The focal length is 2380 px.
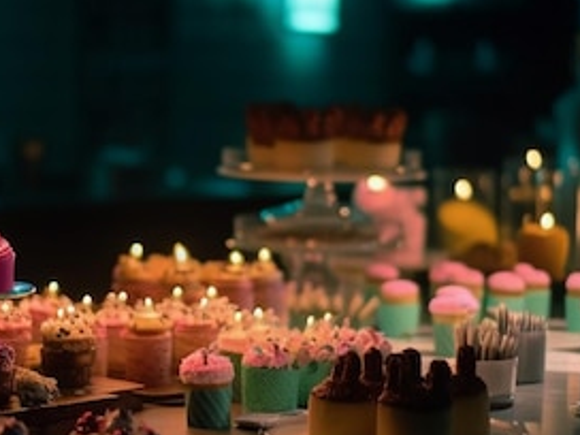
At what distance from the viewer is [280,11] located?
10.8 meters

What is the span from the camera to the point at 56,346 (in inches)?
175

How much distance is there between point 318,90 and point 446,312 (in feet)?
19.1

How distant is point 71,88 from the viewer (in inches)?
383

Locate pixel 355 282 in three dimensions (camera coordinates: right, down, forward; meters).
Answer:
(0.16, 0.16, 5.98)

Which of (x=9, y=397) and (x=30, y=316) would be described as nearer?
(x=9, y=397)

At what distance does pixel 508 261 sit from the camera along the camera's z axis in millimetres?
6063

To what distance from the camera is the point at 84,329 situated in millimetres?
4524

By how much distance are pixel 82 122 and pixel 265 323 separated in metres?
4.97

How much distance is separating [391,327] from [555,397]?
1.12 metres

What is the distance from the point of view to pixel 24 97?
9520 millimetres

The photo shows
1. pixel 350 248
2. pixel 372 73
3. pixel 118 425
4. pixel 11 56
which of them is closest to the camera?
pixel 118 425

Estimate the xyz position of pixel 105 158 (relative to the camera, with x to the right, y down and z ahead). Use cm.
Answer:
(-77, -24, 989)

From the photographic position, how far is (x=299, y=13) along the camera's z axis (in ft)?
35.6

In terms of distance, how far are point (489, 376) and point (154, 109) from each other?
5.67 m

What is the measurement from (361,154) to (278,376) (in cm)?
172

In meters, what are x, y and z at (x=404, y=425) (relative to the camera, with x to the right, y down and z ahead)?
(0.19, 0.34, 3.90)

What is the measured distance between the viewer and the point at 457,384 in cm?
403

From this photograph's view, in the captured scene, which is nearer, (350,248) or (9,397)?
(9,397)

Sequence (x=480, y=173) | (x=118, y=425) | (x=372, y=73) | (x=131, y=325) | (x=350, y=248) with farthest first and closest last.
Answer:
(x=372, y=73), (x=480, y=173), (x=350, y=248), (x=131, y=325), (x=118, y=425)

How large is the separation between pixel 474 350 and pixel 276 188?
240 inches

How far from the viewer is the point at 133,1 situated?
9.89m
